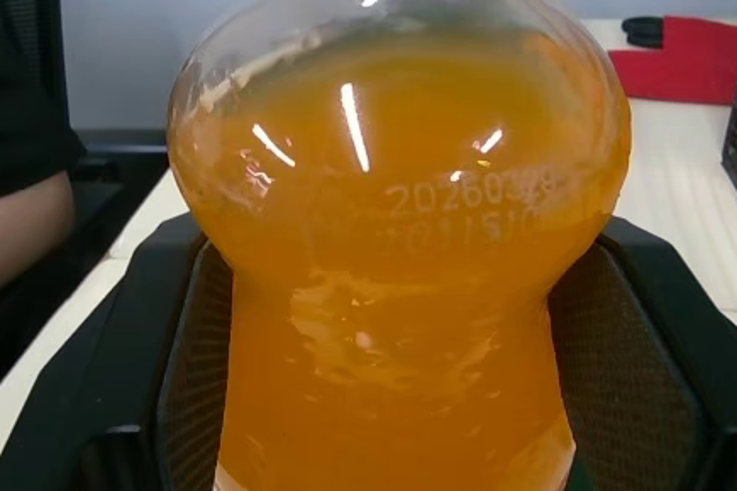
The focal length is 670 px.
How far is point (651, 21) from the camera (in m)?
0.57
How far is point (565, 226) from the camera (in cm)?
7.2
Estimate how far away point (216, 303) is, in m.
0.08
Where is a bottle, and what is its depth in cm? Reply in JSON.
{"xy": [397, 249], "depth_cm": 7.0}
